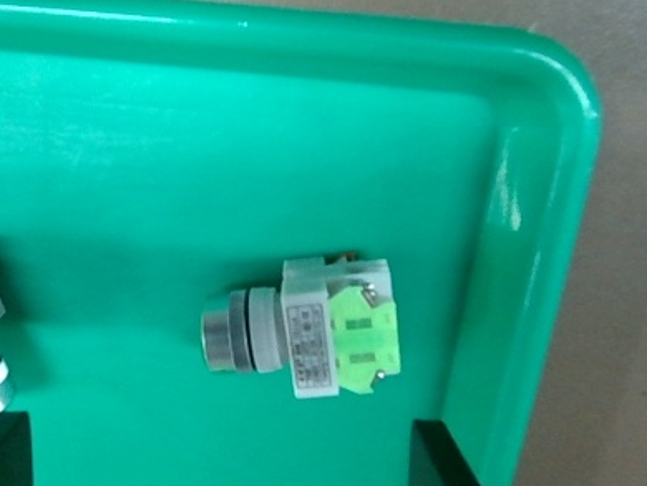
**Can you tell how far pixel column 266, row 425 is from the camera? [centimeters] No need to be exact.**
About 25 cm.

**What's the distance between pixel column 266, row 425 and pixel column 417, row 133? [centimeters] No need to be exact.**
About 12 cm.

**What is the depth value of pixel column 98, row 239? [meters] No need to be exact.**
About 0.22 m.

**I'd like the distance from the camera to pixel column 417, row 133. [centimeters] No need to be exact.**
About 21 cm.

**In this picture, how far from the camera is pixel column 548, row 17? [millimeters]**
About 197 mm.

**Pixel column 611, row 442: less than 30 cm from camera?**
Yes.

